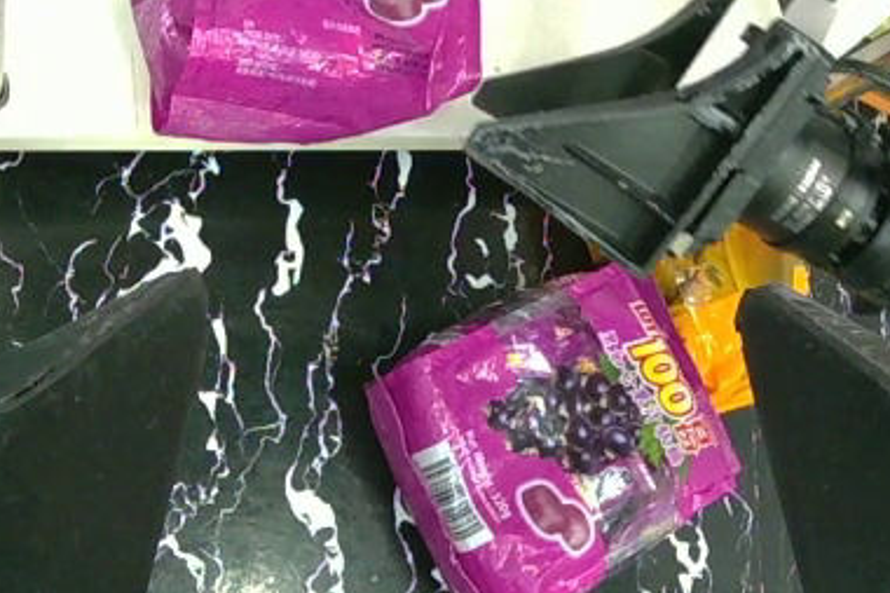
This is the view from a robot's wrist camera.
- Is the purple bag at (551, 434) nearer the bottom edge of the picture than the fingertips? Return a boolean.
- true
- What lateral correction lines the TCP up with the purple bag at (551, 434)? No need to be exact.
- right by 3 cm
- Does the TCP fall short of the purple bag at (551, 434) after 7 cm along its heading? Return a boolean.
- true
